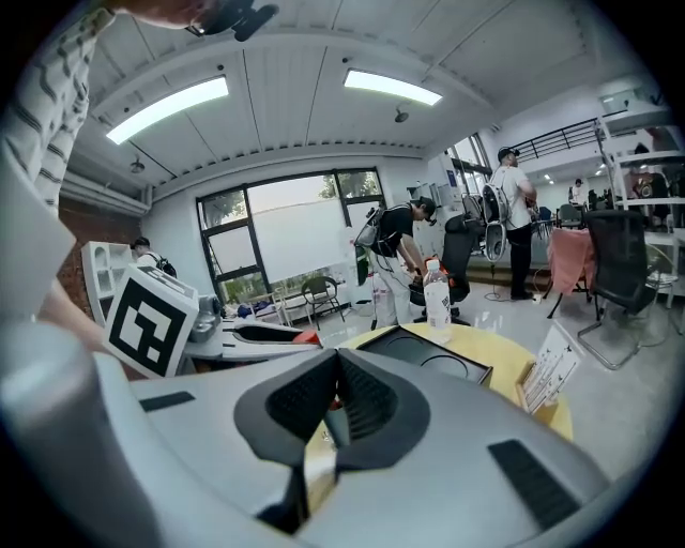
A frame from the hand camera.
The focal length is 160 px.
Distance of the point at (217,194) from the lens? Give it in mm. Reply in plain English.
From the viewpoint of this photo, the point at (217,194) is 2338 millimetres away.

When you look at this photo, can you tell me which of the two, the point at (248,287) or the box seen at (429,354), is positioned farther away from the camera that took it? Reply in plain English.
Of the two, the point at (248,287) and the box seen at (429,354), the farther is the point at (248,287).

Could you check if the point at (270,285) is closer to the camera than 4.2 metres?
Yes

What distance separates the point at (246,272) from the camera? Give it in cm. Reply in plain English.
From where the picture was taken, the point at (246,272) is about 260.0 centimetres away.

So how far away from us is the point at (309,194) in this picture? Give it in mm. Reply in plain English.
The z-distance from the camera to the point at (309,194) is 2814 millimetres.

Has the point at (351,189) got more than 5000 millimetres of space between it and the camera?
No

